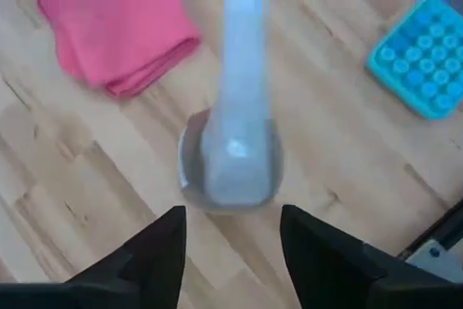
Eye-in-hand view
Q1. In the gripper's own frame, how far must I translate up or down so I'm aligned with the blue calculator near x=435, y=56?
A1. 2.2 inches up

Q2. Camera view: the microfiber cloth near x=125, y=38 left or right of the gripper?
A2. Left

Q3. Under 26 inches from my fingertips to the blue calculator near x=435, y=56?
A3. Yes

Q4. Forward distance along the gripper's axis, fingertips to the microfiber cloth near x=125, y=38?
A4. 11.4 inches

